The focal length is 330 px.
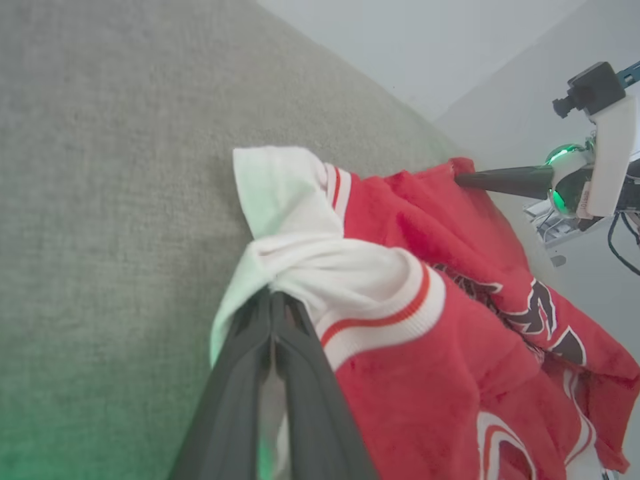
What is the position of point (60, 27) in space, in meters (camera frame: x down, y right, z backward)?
(-0.093, -0.111, -0.126)

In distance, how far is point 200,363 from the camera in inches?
4.05

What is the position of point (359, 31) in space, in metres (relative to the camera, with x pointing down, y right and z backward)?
(-0.305, 0.057, -0.492)

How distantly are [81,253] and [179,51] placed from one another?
13.4 cm

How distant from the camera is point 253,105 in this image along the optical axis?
0.193m

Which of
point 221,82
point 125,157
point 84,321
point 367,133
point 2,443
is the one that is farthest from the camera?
point 367,133

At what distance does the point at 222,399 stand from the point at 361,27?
0.552 metres

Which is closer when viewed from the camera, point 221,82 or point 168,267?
point 168,267

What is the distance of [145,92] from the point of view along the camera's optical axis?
0.460ft

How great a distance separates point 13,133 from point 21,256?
45 mm

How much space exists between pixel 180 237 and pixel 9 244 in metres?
0.052

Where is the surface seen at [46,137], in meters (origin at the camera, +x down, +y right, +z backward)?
(-0.036, -0.094, -0.100)

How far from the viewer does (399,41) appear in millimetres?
526

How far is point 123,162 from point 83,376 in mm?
77

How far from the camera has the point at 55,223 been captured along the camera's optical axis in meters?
0.091

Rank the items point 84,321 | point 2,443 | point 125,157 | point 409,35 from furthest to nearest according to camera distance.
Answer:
point 409,35, point 125,157, point 84,321, point 2,443

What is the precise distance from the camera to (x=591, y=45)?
2.085 ft

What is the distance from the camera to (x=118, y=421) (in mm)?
81

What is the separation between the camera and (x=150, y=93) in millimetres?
142

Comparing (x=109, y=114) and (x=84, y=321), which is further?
(x=109, y=114)

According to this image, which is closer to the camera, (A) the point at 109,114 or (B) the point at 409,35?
(A) the point at 109,114

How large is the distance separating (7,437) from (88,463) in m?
0.020

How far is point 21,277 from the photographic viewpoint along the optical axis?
3.10 inches
